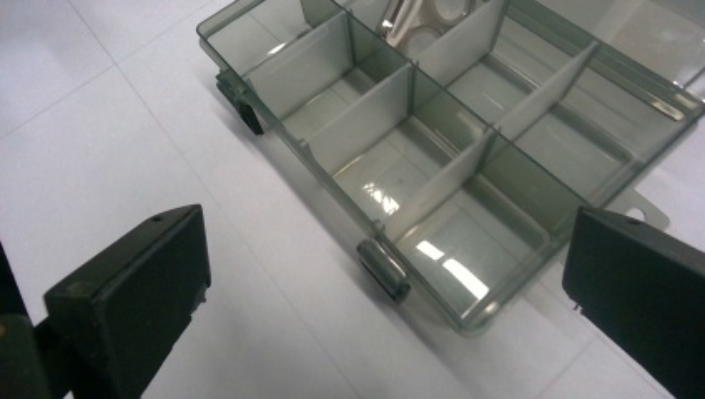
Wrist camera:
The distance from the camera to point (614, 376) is 14.4 centimetres.
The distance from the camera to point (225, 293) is 17.6 centimetres.
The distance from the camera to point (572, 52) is 16.9 centimetres.
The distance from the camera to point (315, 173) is 15.9 centimetres.
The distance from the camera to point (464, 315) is 15.9 centimetres.
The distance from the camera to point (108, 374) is 5.7 centimetres.
